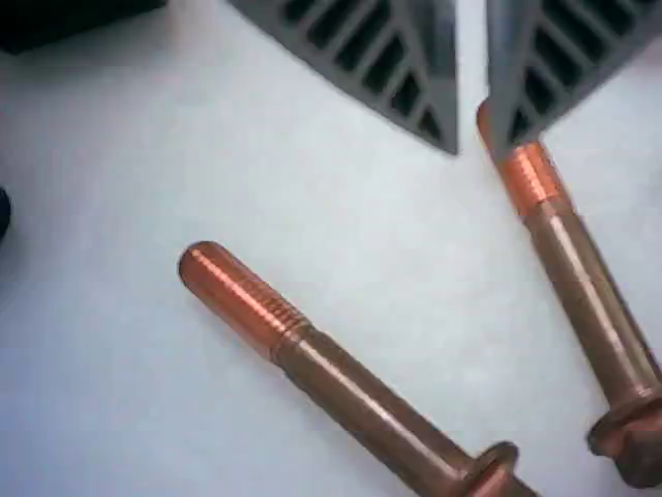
<question>Estimate how far from the lens pixel (x=48, y=78) is. No need to be exact. Don't use digits.</question>
<answer>Seven inches</answer>
<question>What distance is pixel (x=21, y=64) from the camera at? No need to be exact. Don't use digits.</question>
<answer>Six inches</answer>
